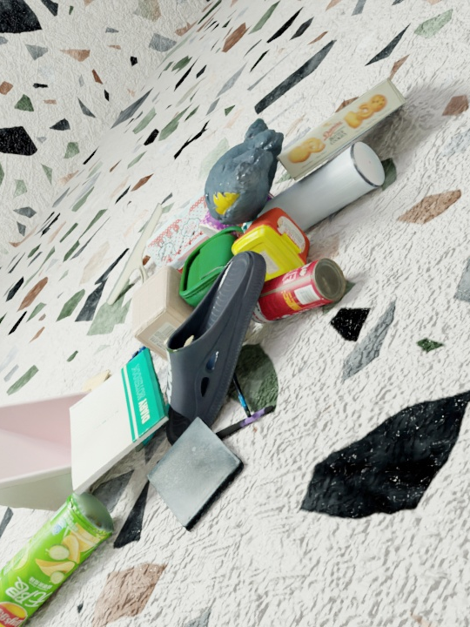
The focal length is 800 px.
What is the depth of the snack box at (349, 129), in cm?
114.2
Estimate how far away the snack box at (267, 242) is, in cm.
108.7
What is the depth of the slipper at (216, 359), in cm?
101.2
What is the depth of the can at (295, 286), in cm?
99.4
